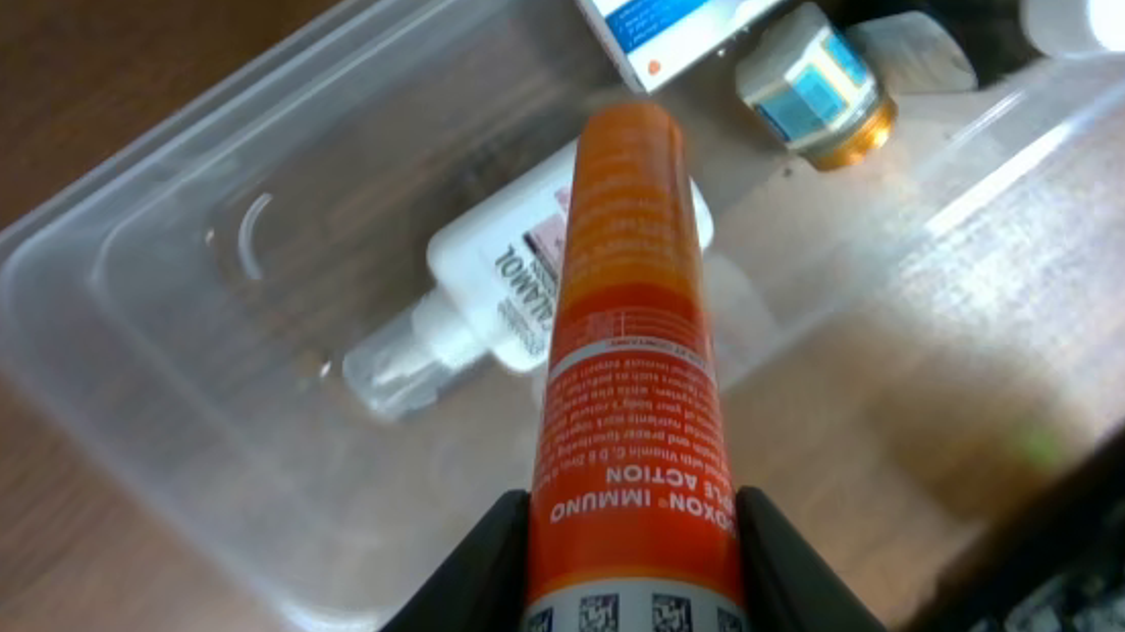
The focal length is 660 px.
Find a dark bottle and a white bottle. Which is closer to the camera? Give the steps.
Dark bottle: at (975, 9), depth ≈ 20.2 cm
White bottle: at (496, 253), depth ≈ 22.9 cm
Comparison: 20.2 < 22.9
Closer: dark bottle
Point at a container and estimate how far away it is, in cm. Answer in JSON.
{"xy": [192, 284], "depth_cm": 24.0}
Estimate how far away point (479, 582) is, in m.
0.068
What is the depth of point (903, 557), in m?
0.353
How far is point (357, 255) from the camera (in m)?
0.251
